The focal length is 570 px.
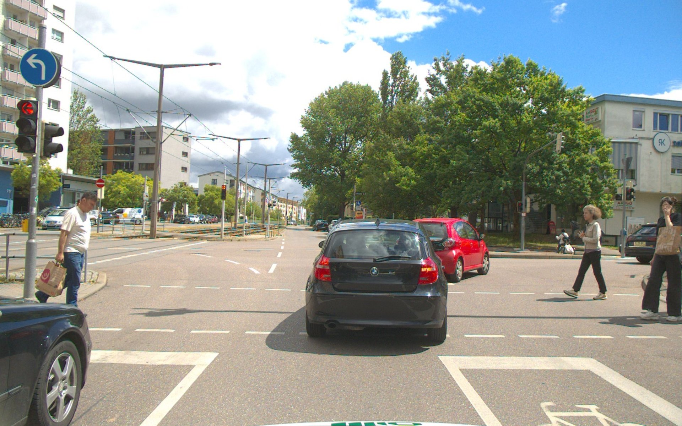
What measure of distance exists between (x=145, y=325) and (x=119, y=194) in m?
66.9

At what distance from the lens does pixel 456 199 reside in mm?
38008

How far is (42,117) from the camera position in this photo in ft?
227

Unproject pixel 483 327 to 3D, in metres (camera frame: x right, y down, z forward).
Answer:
(1.88, 1.54, 7.84)

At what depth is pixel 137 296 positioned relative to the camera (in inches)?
398

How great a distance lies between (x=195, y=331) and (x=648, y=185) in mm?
43332

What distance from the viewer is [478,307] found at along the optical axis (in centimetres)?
952

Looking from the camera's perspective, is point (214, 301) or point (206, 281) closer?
point (214, 301)

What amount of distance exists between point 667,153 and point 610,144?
749 centimetres

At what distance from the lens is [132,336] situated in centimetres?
684

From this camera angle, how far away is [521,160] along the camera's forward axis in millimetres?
35400

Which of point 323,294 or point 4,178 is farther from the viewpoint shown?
point 4,178

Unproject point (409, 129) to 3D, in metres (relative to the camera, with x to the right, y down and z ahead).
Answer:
(5.67, -6.91, 51.68)

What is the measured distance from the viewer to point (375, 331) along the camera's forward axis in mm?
6763

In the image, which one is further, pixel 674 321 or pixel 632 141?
pixel 632 141

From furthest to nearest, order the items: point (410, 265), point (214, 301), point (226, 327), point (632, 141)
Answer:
point (632, 141) > point (214, 301) > point (226, 327) > point (410, 265)

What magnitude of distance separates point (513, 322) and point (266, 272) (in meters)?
7.74

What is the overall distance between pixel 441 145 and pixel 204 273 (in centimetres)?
3438

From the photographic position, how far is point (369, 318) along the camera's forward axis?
6.26m

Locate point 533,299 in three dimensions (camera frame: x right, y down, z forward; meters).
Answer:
(3.41, 1.57, 10.49)

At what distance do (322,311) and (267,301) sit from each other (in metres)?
3.60

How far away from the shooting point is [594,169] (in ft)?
123

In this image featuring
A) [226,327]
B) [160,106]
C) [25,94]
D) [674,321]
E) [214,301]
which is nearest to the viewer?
[226,327]
